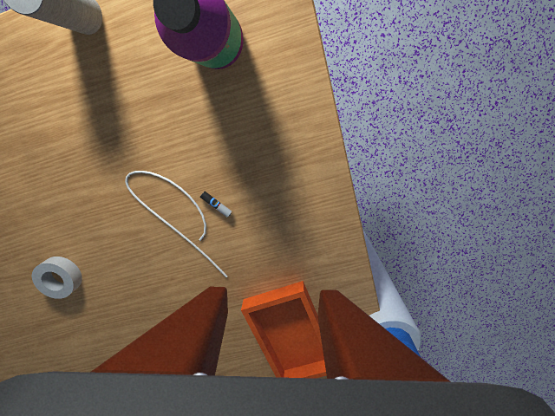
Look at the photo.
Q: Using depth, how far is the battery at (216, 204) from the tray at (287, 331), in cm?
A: 22.8
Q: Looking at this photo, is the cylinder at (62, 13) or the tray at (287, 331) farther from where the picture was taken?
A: tray
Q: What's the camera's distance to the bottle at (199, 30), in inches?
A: 9.1
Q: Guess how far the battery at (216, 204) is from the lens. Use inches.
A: 15.1
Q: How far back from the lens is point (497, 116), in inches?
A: 35.8
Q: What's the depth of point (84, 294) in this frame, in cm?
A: 45.3
